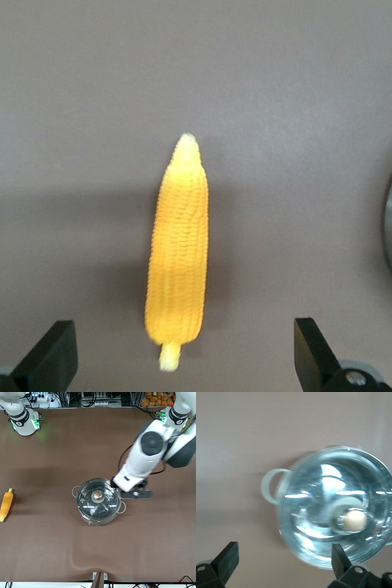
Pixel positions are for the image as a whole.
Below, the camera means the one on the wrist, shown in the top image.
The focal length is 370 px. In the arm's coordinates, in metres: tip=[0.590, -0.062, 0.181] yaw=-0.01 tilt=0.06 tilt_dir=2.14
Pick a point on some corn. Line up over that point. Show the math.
Corn: at (178, 251)
Where the gripper would land: (202, 250)
Offset right in the picture ~ -0.019 m
Offset up in the picture ~ 0.001 m
Picture right, in the arm's axes = (cos(yaw), sin(yaw)) = (cos(-0.01), sin(-0.01)) = (1.000, -0.010)
Picture up, in the arm's axes = (-sin(yaw), cos(yaw)) = (0.010, 1.000)
Move = offset right * picture right + offset up * picture up = -0.019 * (1.000, -0.010) + 0.001 * (0.010, 1.000) = (-0.019, 0.001) m
Goal = tip + move = (0.590, -0.062) + (-0.019, 0.001) = (0.571, -0.061) m
Length of the move = sqrt((-0.019)**2 + 0.001**2) = 0.019 m
Lined up to begin with (within 0.02 m)? 0.019 < 0.02, so yes
